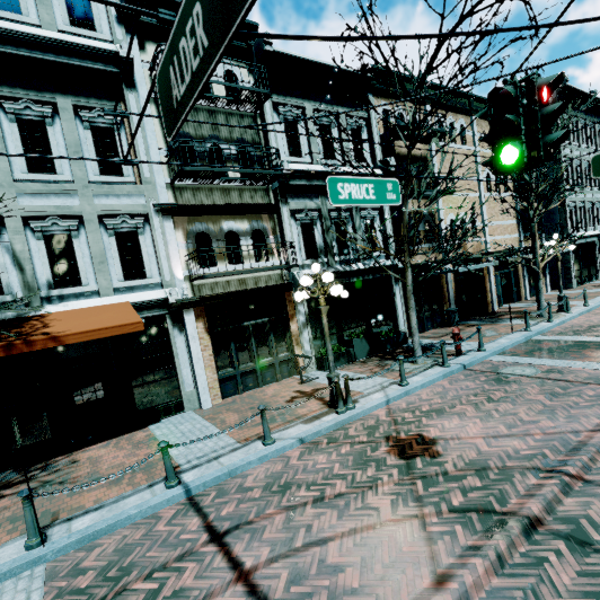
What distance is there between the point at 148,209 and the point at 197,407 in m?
6.06

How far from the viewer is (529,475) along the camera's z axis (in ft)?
16.9

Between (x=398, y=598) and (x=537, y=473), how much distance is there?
3.07 m

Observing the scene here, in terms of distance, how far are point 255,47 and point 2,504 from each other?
14.3 meters

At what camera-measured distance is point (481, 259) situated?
2024 cm

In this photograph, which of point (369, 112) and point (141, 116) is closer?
point (141, 116)

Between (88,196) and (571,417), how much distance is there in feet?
40.7

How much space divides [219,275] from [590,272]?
28.7 meters

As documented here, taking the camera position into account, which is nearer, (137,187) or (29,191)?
(29,191)

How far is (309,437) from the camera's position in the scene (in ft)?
25.3

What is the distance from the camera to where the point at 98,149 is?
10.7 meters

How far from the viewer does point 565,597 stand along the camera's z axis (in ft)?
10.5

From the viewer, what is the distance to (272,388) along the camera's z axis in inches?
472

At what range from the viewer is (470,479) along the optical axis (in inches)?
208

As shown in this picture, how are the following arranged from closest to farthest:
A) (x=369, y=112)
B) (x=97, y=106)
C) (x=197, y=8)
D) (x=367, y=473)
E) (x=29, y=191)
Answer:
1. (x=197, y=8)
2. (x=367, y=473)
3. (x=29, y=191)
4. (x=97, y=106)
5. (x=369, y=112)

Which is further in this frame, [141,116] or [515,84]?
[515,84]

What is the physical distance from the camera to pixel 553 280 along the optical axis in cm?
2528

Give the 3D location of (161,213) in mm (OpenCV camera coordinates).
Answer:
(-4055, -2510, 11031)

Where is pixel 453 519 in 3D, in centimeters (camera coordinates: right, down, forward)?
(204, 291, 453)

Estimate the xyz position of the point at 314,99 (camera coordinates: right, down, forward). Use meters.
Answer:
(0.57, -7.55, 14.10)

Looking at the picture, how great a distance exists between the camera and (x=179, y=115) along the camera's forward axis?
2.52 meters

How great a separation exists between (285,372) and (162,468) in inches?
240

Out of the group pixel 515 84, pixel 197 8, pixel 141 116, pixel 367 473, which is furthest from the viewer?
pixel 367 473
